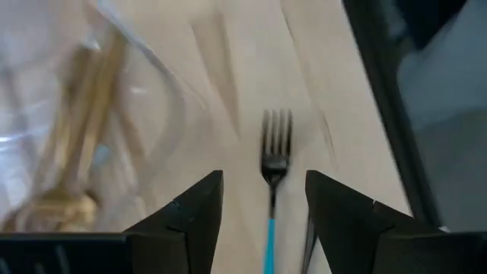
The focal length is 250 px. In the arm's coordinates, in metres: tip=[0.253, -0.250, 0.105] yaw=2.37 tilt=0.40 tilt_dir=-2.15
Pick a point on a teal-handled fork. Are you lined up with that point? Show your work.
Teal-handled fork: at (275, 164)
Where the gripper would land: (266, 164)
Offset right in the image ~ 0.008 m
Offset up in the image ~ 0.001 m
Image right, in the arm's axes = (cos(yaw), sin(yaw)) = (cos(2.37), sin(2.37)) = (-0.717, 0.697)
Image up, in the arm's axes = (-sin(yaw), cos(yaw)) = (-0.697, -0.717)
Move = offset right * image right + offset up * image up = 0.008 * (-0.717, 0.697) + 0.001 * (-0.697, -0.717) = (-0.006, 0.005) m
Goal = tip + move = (0.253, -0.250) + (-0.006, 0.005) = (0.247, -0.245) m
Length of the move = sqrt((-0.006)**2 + 0.005**2) = 0.008 m
Lined up (within 0.02 m)? 0.008 < 0.02, so yes
